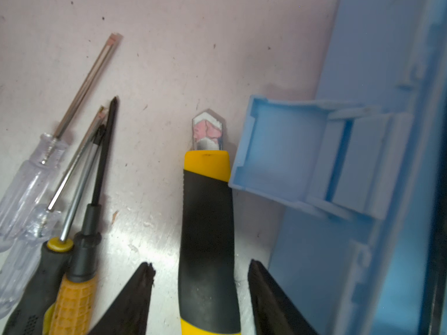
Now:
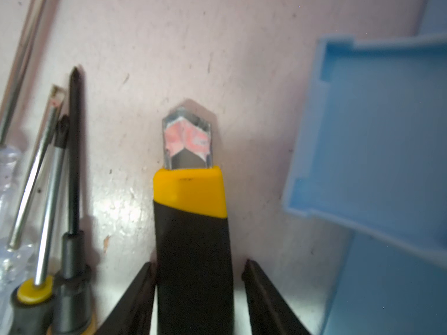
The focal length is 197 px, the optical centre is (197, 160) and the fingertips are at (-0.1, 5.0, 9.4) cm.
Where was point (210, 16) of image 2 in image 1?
[200, 78]
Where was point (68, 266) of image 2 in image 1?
[88, 226]
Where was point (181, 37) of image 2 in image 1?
[182, 87]
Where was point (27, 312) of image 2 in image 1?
[53, 258]
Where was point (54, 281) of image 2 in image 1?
[76, 237]
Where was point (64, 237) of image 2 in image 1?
[88, 206]
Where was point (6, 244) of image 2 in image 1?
[45, 207]
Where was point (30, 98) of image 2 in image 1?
[81, 112]
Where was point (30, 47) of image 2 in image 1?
[90, 82]
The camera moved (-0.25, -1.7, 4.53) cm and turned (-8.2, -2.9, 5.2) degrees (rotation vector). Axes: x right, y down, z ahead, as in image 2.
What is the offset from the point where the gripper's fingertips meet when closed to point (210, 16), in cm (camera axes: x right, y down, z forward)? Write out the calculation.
In image 1: (200, 78)
Lens distortion: small
Without the rotation = (200, 78) rotated by (8.2, 2.9, -5.2) degrees = (201, 42)
Disparity in y = 42 − 16 = 26 px
Pixels from centre = 42 − 160 = -118 px
Depth = (focal length × move down − pixels from centre × move ahead) ÷ disparity = (197 × (-1.7) − (-118) × 4.53) ÷ 26 = (-334.9 − (-534.54)) ÷ 26 = 199.64 ÷ 26 = 7.7 cm
Right of the camera ≈ 0.5 cm
Down from the camera ≈ -5.3 cm
From the fingertips = (right, down, depth) − fingertips = (0.5, -5.3, 7.7) − (-0.1, 5.0, 9.4) = (0.6, -10.3, -1.7) cm
Between the fingers? no
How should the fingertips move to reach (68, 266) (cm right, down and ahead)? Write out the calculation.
In image 1: (88, 226)
Lens distortion: small
Without the rotation = (88, 226) rotated by (8.2, 2.9, -5.2) degrees = (109, 203)
Disparity in y = 203 − 266 = -63 px
Pixels from centre = 203 − 160 = 43 px
Depth = (focal length × move down − pixels from centre × move ahead) ÷ disparity = (197 × (-1.7) − 43 × 4.53) ÷ (-63) = (-334.9 − 194.79) ÷ (-63) = -529.69 ÷ (-63) = 8.4 cm
Right of the camera ≈ -5.5 cm
Down from the camera ≈ 4.2 cm
From the fingertips = (right, down, depth) − fingertips = (-5.5, 4.2, 8.4) − (-0.1, 5.0, 9.4) = (-5.4, -0.8, -1.0) cm
Between the fingers? no
